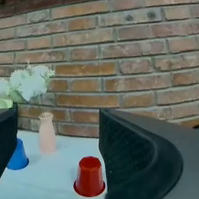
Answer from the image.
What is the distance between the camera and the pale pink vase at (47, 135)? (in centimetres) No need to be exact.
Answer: about 45 centimetres
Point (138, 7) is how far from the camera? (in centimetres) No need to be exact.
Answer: about 44 centimetres
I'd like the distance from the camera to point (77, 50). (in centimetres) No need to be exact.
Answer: about 48 centimetres
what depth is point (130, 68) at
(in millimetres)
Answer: about 494 millimetres
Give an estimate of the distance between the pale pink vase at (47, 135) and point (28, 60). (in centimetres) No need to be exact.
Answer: about 30 centimetres
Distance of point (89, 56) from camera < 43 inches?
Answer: yes
